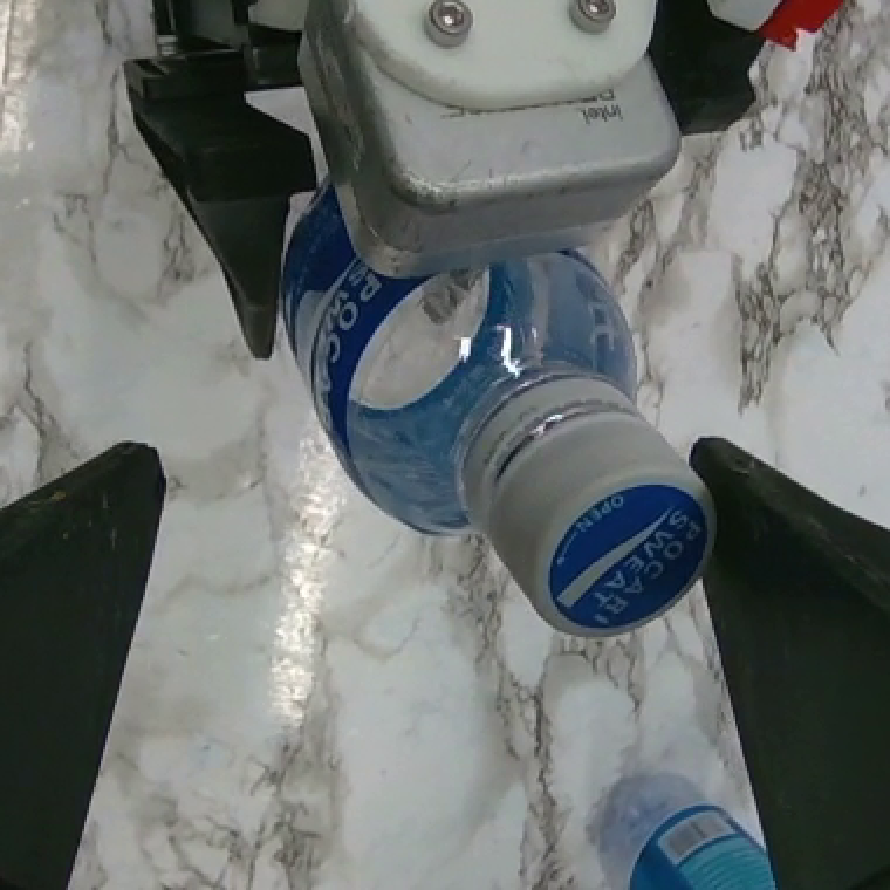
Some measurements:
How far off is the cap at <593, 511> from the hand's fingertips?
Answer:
3.8 centimeters.
